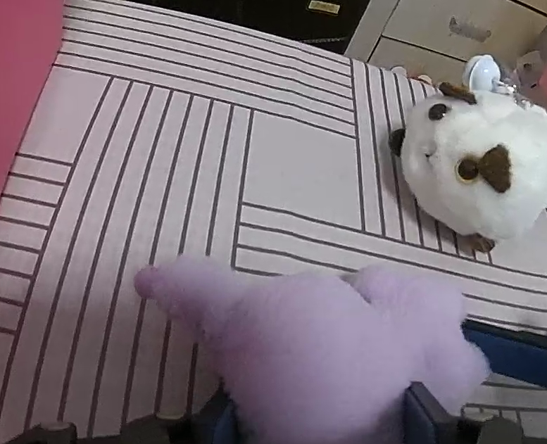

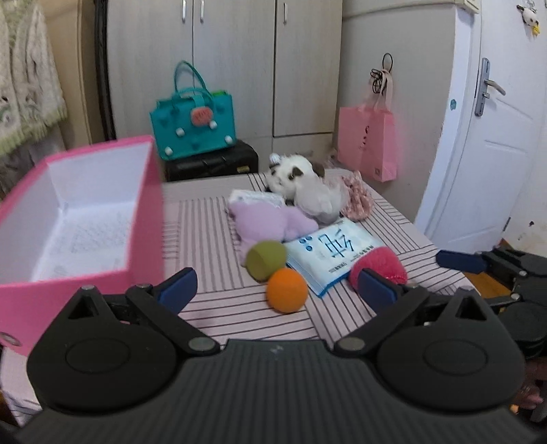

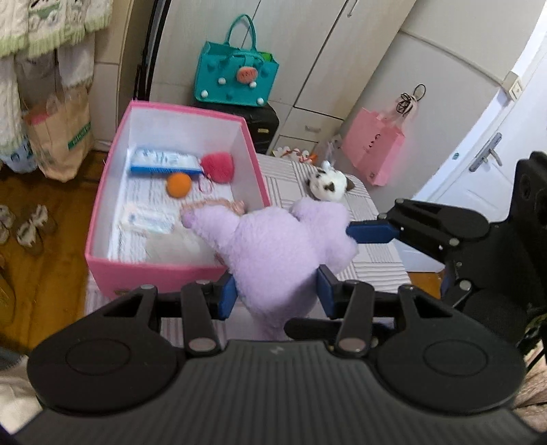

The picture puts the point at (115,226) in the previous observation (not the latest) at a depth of thirty-three centimetres.
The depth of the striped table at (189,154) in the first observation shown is twenty-three centimetres.
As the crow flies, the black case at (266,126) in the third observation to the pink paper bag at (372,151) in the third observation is forty-nine centimetres.
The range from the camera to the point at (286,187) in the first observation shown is twenty-three centimetres.
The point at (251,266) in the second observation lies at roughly twenty-seven centimetres from the camera.
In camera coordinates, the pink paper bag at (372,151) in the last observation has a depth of one hundred nine centimetres.
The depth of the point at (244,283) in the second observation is twenty-seven centimetres.
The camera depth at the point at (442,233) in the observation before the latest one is ninety-three centimetres.
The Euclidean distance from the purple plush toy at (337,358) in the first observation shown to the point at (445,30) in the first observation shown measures one hundred six centimetres.
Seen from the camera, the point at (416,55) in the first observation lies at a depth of one hundred nine centimetres.
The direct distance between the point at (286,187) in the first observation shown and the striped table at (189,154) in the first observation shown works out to four centimetres.
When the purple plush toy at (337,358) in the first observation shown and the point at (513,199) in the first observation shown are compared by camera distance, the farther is the point at (513,199) in the first observation shown.
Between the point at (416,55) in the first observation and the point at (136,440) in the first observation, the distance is one hundred thirteen centimetres.
